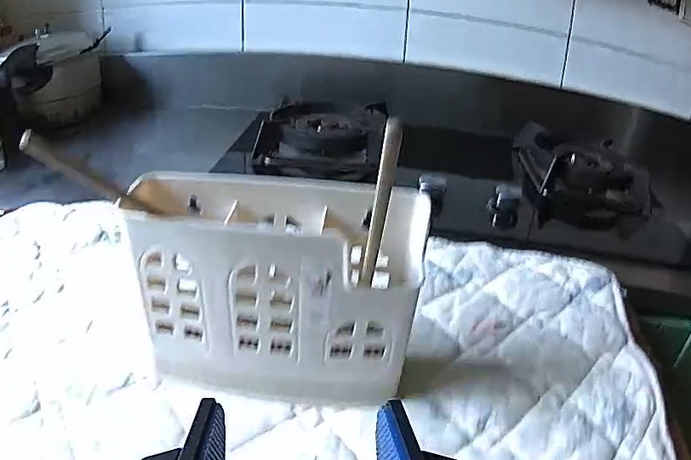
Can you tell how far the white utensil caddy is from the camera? 0.327 meters
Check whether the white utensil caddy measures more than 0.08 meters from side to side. yes
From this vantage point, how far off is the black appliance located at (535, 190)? 0.752 meters
